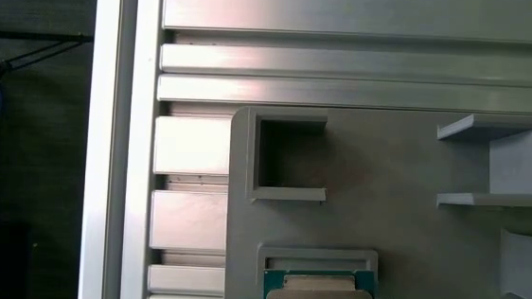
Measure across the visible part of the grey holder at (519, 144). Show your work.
Physical span ≈ 3.8 cm
Opposite edges: (494, 115), (494, 205)
Span in pixels = 205 − 115 = 90 px
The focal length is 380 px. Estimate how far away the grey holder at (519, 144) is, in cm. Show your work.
Depth = focal length × physical span ÷ span in pixels = 380 × 3.8 ÷ 90 = 16.0 cm
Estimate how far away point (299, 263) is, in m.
0.187
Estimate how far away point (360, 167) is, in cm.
19.4
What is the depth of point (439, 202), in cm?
18.9
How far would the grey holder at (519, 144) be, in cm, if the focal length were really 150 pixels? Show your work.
Depth = focal length × physical span ÷ span in pixels = 150 × 3.8 ÷ 90 = 6.3 cm
